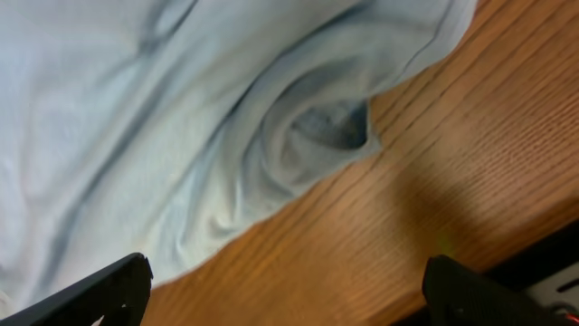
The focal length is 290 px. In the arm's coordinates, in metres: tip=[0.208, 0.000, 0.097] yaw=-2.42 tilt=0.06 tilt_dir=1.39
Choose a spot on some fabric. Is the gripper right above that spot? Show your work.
Fabric: at (184, 109)
Spot straight below the gripper: (295, 152)
Error right in the image ≈ -0.063 m
Error up in the image ≈ 0.025 m
Image right, in the arm's axes = (cos(yaw), sin(yaw)) = (cos(-2.42), sin(-2.42)) = (-0.751, -0.661)
Image up, in the arm's axes = (-sin(yaw), cos(yaw)) = (0.661, -0.751)
Move = error right * image right + error up * image up = -0.063 * (-0.751, -0.661) + 0.025 * (0.661, -0.751) = (0.064, 0.023) m
Target = tip + move = (0.208, 0.000) + (0.064, 0.023) = (0.272, 0.023) m
Distance to move = sqrt(0.064^2 + 0.023^2) = 0.068 m
Lined up (within 0.02 m)? 0.068 >= 0.02, so no
